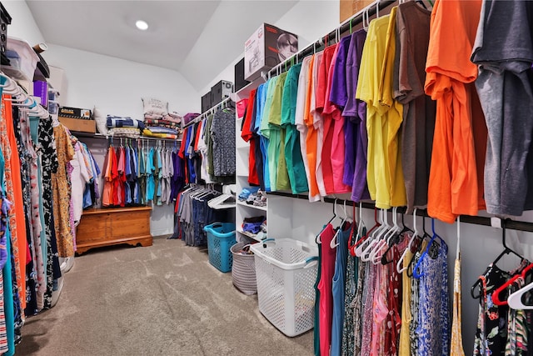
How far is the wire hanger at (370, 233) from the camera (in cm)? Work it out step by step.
Edge pixels: (377, 210), (354, 253)
Actual size ≈ 24.9 cm
Apparent size = √((377 − 354)² + (253 − 210)²) = 49 px
Focal length ≈ 240 px
Distance = focal length × actual size / apparent size = 240 × 24.9 / 49 = 122.0 cm
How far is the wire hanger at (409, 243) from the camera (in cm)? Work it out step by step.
Edge pixels: (416, 209), (396, 271)
Actual size ≈ 29.7 cm
Apparent size = √((416 − 396)² + (271 − 209)²) = 65 px
Distance = focal length × actual size / apparent size = 240 × 29.7 / 65 = 109.7 cm
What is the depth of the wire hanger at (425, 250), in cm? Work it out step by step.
Edge pixels: (432, 220), (416, 279)
Actual size ≈ 27.5 cm
Apparent size = √((432 − 416)² + (279 − 220)²) = 61 px
Distance = focal length × actual size / apparent size = 240 × 27.5 / 61 = 108.2 cm
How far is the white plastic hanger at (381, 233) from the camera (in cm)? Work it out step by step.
Edge pixels: (387, 209), (371, 262)
Actual size ≈ 27.6 cm
Apparent size = √((387 − 371)² + (262 − 209)²) = 55 px
Distance = focal length × actual size / apparent size = 240 × 27.6 / 55 = 120.4 cm
